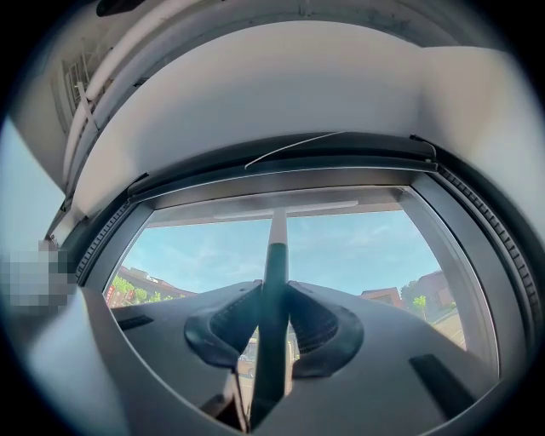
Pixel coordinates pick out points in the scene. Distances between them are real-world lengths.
**Question:** Let me check the distance from the spot at x=157, y=186 to the spot at x=271, y=240.
**Answer:** about 29.8 cm

**Question:** the depth at the spot at x=360, y=191?
**Answer:** about 27.2 cm

**Question:** Going by depth from the camera, is the spot at x=271, y=240 the nearer one relative to the spot at x=258, y=132? Reply YES or NO.
**Answer:** YES

**Question:** Camera-to-spot at x=301, y=147 range?
**Answer:** about 18.4 cm

**Question:** If I'm looking through this camera, how far away is the spot at x=347, y=182?
**Answer:** about 24.8 cm

